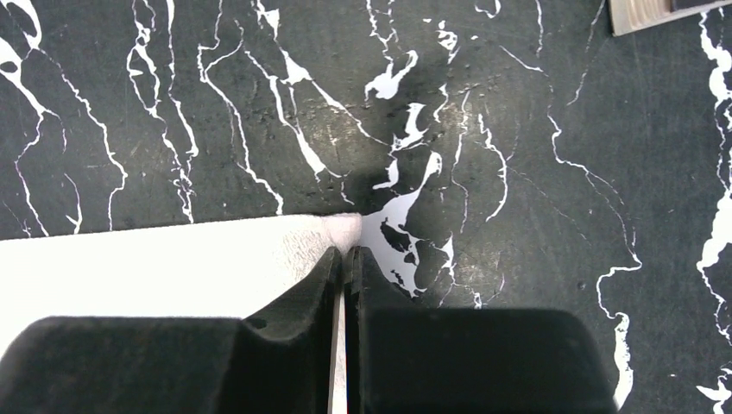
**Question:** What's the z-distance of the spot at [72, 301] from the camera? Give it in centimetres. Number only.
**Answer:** 16.9

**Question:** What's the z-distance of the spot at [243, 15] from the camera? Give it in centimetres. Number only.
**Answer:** 13.6

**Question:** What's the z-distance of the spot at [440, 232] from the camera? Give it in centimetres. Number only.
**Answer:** 14.8

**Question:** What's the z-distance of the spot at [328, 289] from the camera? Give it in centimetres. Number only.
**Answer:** 10.7

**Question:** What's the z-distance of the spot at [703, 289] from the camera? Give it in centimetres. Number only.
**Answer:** 14.4

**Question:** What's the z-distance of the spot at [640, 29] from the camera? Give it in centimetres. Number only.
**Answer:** 12.6

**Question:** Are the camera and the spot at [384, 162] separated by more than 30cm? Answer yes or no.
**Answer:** No

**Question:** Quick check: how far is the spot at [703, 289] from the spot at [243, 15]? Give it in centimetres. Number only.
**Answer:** 20.4

